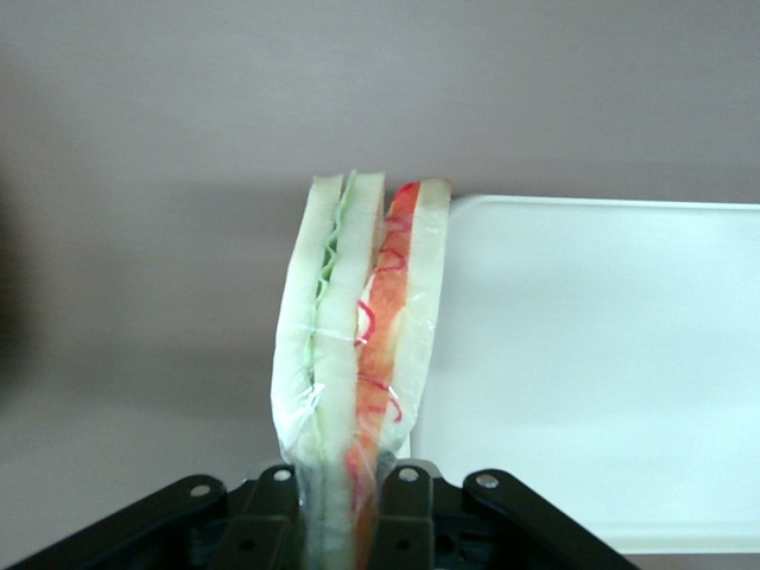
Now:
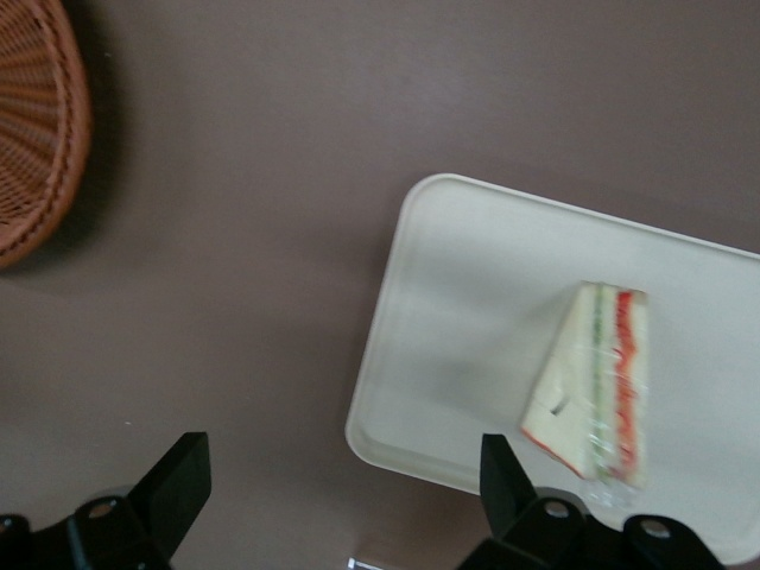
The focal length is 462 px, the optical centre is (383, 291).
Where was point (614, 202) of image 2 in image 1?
[685, 182]
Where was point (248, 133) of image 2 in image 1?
[193, 202]
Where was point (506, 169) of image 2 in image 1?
[546, 171]
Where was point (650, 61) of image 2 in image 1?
out of view
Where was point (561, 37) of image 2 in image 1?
out of view
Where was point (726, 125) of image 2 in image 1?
out of view
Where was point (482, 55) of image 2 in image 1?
[489, 29]
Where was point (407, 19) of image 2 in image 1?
[378, 0]
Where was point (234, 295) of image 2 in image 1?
[228, 407]
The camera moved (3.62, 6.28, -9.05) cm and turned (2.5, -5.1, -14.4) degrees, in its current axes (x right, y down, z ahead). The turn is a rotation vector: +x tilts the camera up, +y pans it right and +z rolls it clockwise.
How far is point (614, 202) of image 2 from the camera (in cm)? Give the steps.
Same point in image 1: (685, 182)
Lens distortion: small
Corrected for the turn = (685, 182) rotated by (-2.5, 5.1, 14.4) degrees = (762, 285)
Shift in x = 762 - 614 = 148 px
Pixels from centre = 762 - 383 = 379 px
Depth = (focal length * move right - pixels from centre * move ahead) / shift = (462 * 3.62 - 379 * (-9.05)) / 148 = (1672.44 - (-3429.95)) / 148 = 5102.39 / 148 = 34.5 cm
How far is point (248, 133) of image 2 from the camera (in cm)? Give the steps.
Same point in image 1: (193, 202)
Lens distortion: small
Corrected for the turn = (193, 202) rotated by (-2.5, 5.1, 14.4) degrees = (265, 187)
Shift in y = 187 - 133 = 54 px
Pixels from centre = 187 - 291 = -104 px
Depth = (focal length * move down - pixels from centre * move ahead) / shift = (462 * 6.28 - (-104) * (-9.05)) / 54 = (2901.36 - 941.2) / 54 = 1960.16 / 54 = 36.3 cm
